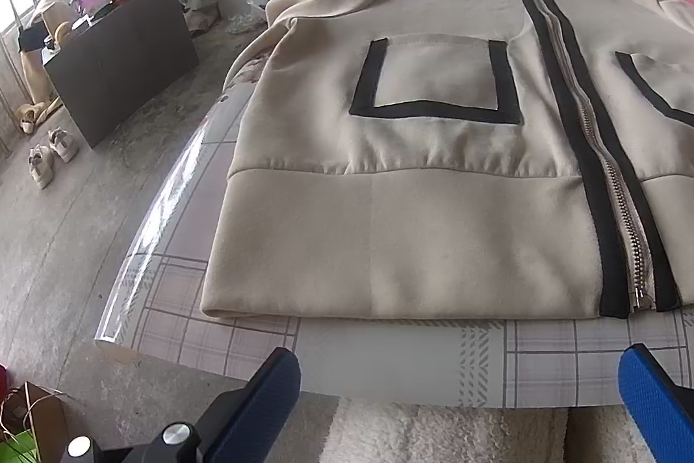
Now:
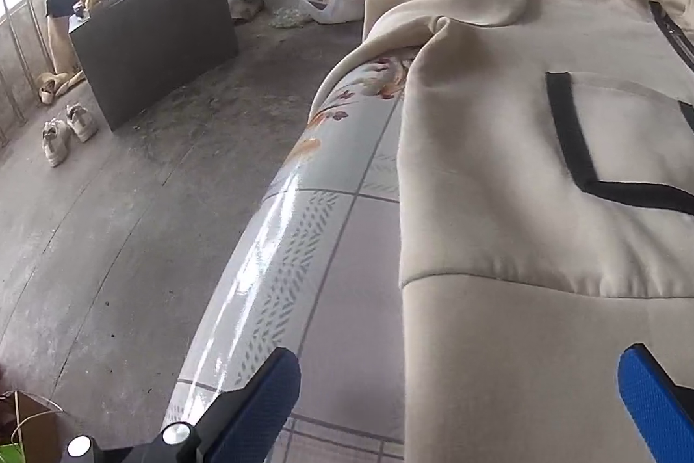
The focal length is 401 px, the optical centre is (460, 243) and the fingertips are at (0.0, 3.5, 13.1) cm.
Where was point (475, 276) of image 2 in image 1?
[259, 168]
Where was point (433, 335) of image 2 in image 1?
[230, 202]
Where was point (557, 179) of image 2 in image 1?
[338, 111]
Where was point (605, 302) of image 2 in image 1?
[342, 177]
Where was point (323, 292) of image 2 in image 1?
[193, 195]
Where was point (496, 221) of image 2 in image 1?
[287, 140]
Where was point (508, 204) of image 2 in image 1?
[305, 132]
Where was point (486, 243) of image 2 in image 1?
[269, 151]
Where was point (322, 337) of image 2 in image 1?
[189, 217]
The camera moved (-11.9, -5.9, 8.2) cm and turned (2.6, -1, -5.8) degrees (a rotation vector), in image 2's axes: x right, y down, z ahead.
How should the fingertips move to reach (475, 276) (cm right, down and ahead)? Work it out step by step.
Match in image 1: (259, 168)
Lens distortion: too large to triangulate
Depth ≈ 14.8 cm
Right of the camera = (x - centre x) * depth / focal length = (475 - 460) * 14.8 / 401 = 0.6 cm
Down from the camera = (y - centre y) * depth / focal length = (276 - 243) * 14.8 / 401 = 1.2 cm
From the fingertips = (right, down, depth) - fingertips = (0.6, 1.2, 14.8) - (0.0, 3.5, 13.1) = (0.6, -2.3, 1.7) cm
Between the fingers? no
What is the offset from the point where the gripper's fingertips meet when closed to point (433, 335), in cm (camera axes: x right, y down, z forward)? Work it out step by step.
Match in image 1: (230, 202)
Lens distortion: too large to triangulate
Depth ≈ 13.0 cm
Right of the camera = (x - centre x) * depth / focal length = (433 - 460) * 13.0 / 401 = -0.9 cm
Down from the camera = (y - centre y) * depth / focal length = (335 - 243) * 13.0 / 401 = 3.0 cm
From the fingertips = (right, down, depth) - fingertips = (-0.9, 3.0, 13.0) - (0.0, 3.5, 13.1) = (-0.9, -0.5, -0.1) cm
Between the fingers? yes
